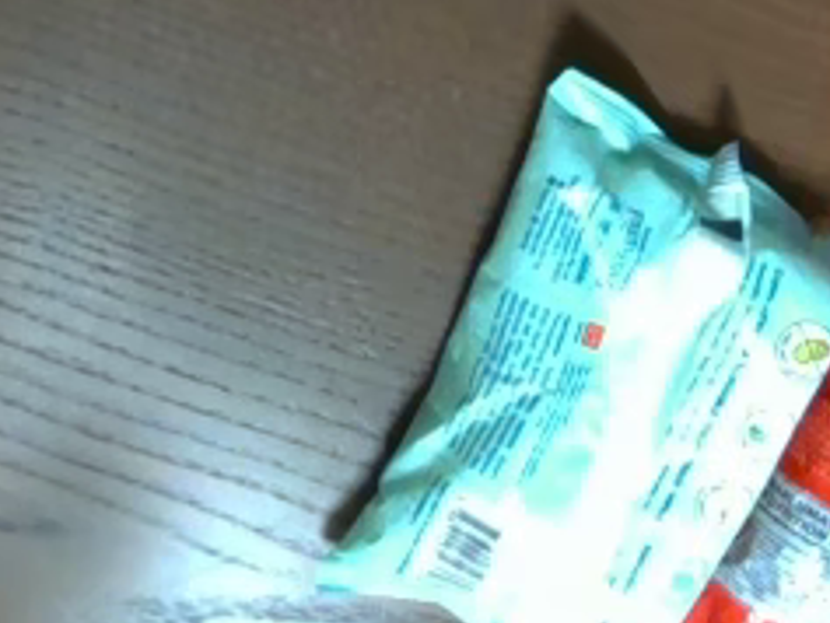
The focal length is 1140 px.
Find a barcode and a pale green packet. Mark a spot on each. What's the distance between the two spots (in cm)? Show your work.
Barcode: at (471, 537), depth ≈ 25.1 cm
Pale green packet: at (663, 306), depth ≈ 23.7 cm
Gap across the image ≈ 6.6 cm
Depth gap = 25.1 − 23.7 = 1.4 cm
Distance = √(gap across the image² + depth gap²) = √(6.6² + 1.4²) = 6.7 cm
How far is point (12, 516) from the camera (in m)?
0.27
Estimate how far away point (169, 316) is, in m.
0.26
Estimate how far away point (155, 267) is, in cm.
25.9
